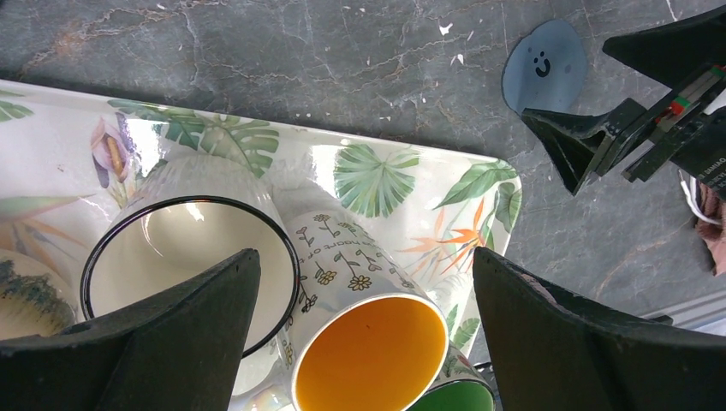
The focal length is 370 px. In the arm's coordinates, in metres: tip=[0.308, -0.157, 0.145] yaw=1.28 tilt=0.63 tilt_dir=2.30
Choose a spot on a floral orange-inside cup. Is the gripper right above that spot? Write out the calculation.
Floral orange-inside cup: at (364, 334)
Going straight down, the gripper lands at: (300, 173)
Gap right in the picture ~ 0.025 m
Gap up in the picture ~ -0.102 m
Picture right, in the arm's axes = (cos(yaw), sin(yaw)) = (cos(1.28), sin(1.28)) = (0.287, 0.958)
Picture up, in the arm's axes = (-sin(yaw), cos(yaw)) = (-0.958, 0.287)
Move = gap right * picture right + gap up * picture up = 0.025 * (0.287, 0.958) + (-0.102) * (-0.958, 0.287) = (0.105, -0.005) m
New position = tip + move = (0.308, -0.157) + (0.105, -0.005) = (0.413, -0.162) m
Distance to move = sqrt(0.105**2 + (-0.005)**2) = 0.105 m
Lined up (within 0.02 m)? 0.105 >= 0.02, so no
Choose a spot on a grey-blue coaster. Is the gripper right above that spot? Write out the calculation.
Grey-blue coaster: at (545, 68)
Going straight down, the gripper lands at: (300, 173)
Gap right in the picture ~ 0.214 m
Gap up in the picture ~ 0.069 m
Picture right, in the arm's axes = (cos(yaw), sin(yaw)) = (cos(1.28), sin(1.28)) = (0.287, 0.958)
Picture up, in the arm's axes = (-sin(yaw), cos(yaw)) = (-0.958, 0.287)
Move = gap right * picture right + gap up * picture up = 0.214 * (0.287, 0.958) + 0.069 * (-0.958, 0.287) = (-0.005, 0.225) m
New position = tip + move = (0.308, -0.157) + (-0.005, 0.225) = (0.303, 0.068) m
Distance to move = sqrt((-0.005)**2 + 0.225**2) = 0.225 m
Lined up (within 0.02 m)? 0.225 >= 0.02, so no
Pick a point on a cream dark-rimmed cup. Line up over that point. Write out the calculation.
Cream dark-rimmed cup: at (198, 214)
Going straight down, the gripper lands at: (300, 173)
Gap right in the picture ~ -0.070 m
Gap up in the picture ~ -0.018 m
Picture right, in the arm's axes = (cos(yaw), sin(yaw)) = (cos(1.28), sin(1.28)) = (0.287, 0.958)
Picture up, in the arm's axes = (-sin(yaw), cos(yaw)) = (-0.958, 0.287)
Move = gap right * picture right + gap up * picture up = -0.070 * (0.287, 0.958) + (-0.018) * (-0.958, 0.287) = (-0.003, -0.072) m
New position = tip + move = (0.308, -0.157) + (-0.003, -0.072) = (0.305, -0.229) m
Distance to move = sqrt((-0.003)**2 + (-0.072)**2) = 0.072 m
Lined up before the move (within 0.02 m)? 0.072 >= 0.02, so no
